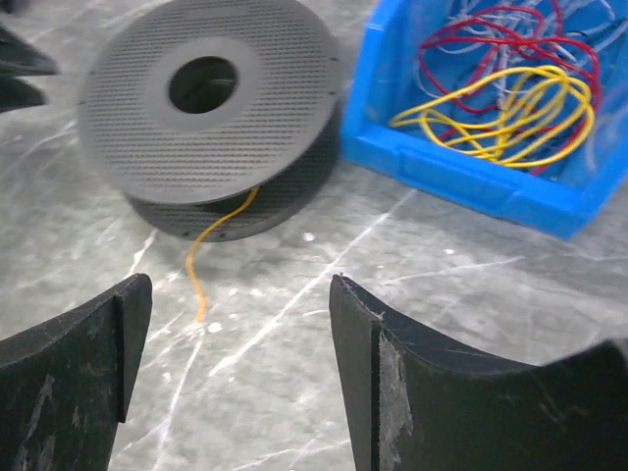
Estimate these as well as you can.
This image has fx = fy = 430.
Q: Relative to my gripper, is the blue bin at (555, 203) on the left or the right?
A: right
Q: In the approach direction, what's the distance between the fingertips and the dark grey perforated spool at (180, 157), in millimetres? Digits only.
A: 142
Q: Can you confirm the jaws are lined up with the dark grey perforated spool at (180, 157) to within 40 mm?
A: No.
Q: how far forward along the gripper's pointing direction is the blue bin relative to the finger tips
Give it in millimetres. Digits only.
A: 84
